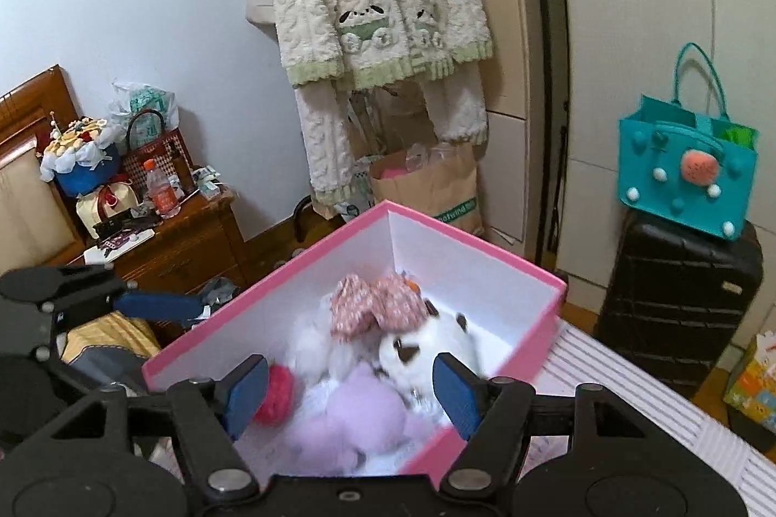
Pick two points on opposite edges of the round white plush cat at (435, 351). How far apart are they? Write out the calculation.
Actual size ≈ 7.7 cm
Endpoints: (390, 378), (468, 333)
Size in the image = √((468 - 390)² + (378 - 333)²) = 90 px
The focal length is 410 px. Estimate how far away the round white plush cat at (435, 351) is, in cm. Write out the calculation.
Distance = focal length · actual size / size in the image = 410 · 7.7 / 90 = 35.1 cm
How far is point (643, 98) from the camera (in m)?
0.631
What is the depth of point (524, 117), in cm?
106.3
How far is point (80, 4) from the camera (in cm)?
84.5
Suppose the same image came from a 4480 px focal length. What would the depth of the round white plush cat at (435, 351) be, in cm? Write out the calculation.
Distance = focal length · actual size / size in the image = 4480 · 7.7 / 90 = 383.3 cm
